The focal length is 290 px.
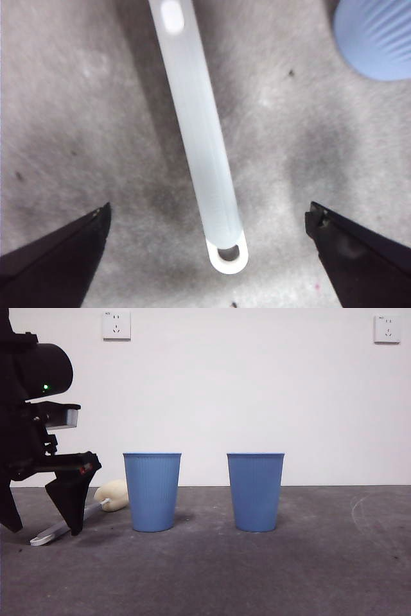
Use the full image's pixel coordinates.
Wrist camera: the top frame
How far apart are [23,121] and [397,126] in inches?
7.49

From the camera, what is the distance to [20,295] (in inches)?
3.03

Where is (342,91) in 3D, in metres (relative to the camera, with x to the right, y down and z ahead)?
(0.069, -0.033, 0.153)

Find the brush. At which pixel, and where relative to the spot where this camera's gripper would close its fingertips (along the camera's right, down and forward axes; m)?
(196, 128), offset (-0.006, -0.039, 0.000)

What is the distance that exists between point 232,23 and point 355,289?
0.131 meters

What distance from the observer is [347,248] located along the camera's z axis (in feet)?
0.337

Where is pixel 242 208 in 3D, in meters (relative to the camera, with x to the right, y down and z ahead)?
(0.017, 0.028, 0.149)

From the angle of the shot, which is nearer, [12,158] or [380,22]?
[380,22]

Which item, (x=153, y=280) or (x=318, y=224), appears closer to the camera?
(x=318, y=224)

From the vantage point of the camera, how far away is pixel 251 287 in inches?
5.82

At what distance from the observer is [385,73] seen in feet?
0.460

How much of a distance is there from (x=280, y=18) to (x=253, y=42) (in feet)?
0.063

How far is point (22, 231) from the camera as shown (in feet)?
0.469

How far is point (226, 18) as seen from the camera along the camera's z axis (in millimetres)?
151

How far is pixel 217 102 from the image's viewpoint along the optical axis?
0.150 meters

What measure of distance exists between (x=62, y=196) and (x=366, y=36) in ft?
0.519

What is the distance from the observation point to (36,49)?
0.146m
